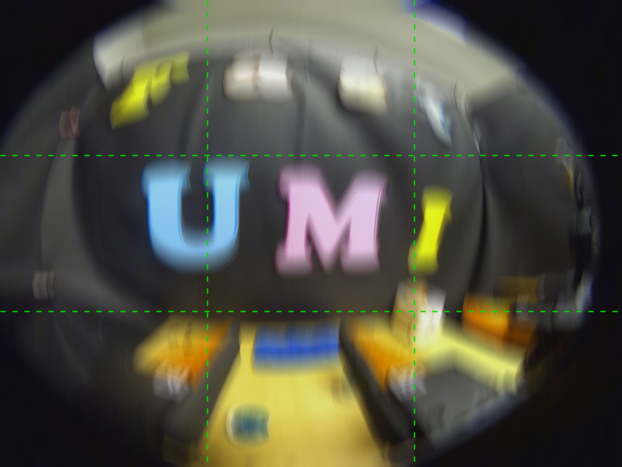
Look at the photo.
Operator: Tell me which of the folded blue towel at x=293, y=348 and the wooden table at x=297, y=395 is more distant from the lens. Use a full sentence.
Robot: Given the folded blue towel at x=293, y=348 and the wooden table at x=297, y=395, the farther one from the lens is the folded blue towel.
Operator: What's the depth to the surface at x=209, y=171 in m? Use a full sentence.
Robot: In camera coordinates, the surface at x=209, y=171 has a depth of 0.532 meters.
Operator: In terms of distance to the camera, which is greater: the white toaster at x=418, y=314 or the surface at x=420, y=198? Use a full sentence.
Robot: Of the white toaster at x=418, y=314 and the surface at x=420, y=198, the one sitting further away is the surface at x=420, y=198.
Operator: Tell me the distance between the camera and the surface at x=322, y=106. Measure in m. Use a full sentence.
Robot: Seen from the camera, the surface at x=322, y=106 lies at a depth of 0.589 meters.
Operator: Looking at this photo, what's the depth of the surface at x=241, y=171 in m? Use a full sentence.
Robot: The depth of the surface at x=241, y=171 is 0.554 meters.
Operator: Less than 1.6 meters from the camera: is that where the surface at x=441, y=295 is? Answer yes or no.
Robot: Yes.
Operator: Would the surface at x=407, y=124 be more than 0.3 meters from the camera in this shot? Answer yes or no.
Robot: Yes.
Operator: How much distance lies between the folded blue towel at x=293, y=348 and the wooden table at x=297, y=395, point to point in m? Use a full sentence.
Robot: The straight-line distance between the folded blue towel at x=293, y=348 and the wooden table at x=297, y=395 is 0.222 meters.
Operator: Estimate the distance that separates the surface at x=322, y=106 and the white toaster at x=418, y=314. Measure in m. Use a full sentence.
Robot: As the crow flies, the surface at x=322, y=106 to the white toaster at x=418, y=314 is 0.845 meters.
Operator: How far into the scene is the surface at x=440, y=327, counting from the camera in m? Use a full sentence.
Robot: The z-distance from the camera to the surface at x=440, y=327 is 0.642 meters.
